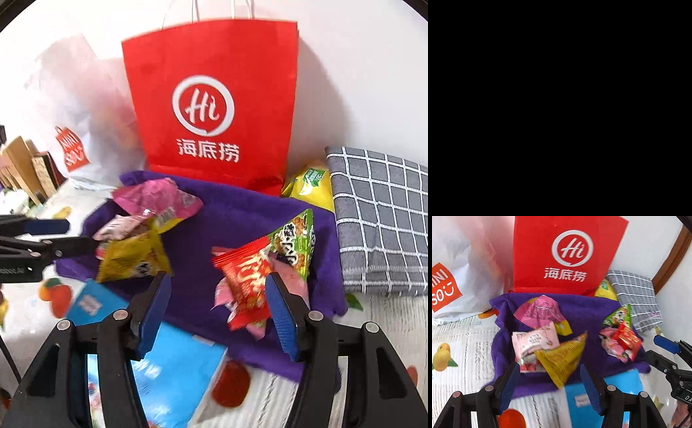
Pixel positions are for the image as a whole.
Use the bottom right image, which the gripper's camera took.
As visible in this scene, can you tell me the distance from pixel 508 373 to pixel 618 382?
165mm

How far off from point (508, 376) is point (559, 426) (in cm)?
14.8

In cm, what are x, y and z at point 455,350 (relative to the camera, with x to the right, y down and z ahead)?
(-21.4, 5.3, 16.5)

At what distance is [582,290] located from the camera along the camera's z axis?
0.305 metres

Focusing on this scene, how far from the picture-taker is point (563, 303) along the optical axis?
0.301 metres

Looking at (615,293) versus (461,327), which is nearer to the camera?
(461,327)

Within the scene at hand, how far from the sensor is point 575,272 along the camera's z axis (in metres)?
0.254

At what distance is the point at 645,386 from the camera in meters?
0.229

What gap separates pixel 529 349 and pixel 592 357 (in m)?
0.135

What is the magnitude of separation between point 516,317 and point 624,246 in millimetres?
433

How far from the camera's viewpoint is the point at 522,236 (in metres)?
0.160

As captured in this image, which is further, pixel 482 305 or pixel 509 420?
pixel 482 305

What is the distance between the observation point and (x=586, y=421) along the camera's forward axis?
0.113 meters

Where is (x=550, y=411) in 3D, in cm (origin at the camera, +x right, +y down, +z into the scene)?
(-1.6, 14.7, 15.7)

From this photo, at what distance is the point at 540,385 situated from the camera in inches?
6.11

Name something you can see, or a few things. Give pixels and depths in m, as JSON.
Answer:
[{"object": "yellow packet", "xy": [562, 360], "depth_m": 0.166}, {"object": "purple towel", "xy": [583, 315], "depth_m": 0.311}, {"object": "bigger pink bag", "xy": [540, 313], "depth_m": 0.210}, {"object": "pale pink packet", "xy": [534, 342], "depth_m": 0.179}, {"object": "fruit-printed tabletop", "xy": [455, 354], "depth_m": 0.161}]

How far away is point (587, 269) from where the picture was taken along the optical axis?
0.836 feet
